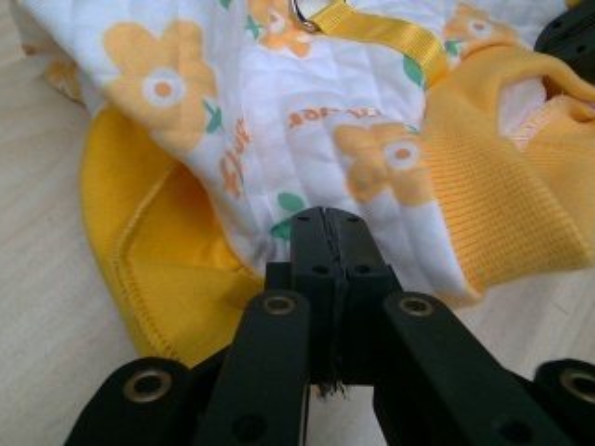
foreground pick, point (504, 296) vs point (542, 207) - point (542, 207)
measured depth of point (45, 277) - 10.7 cm
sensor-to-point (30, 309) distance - 10.3 cm
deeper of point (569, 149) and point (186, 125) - point (569, 149)
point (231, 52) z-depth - 10.3 cm
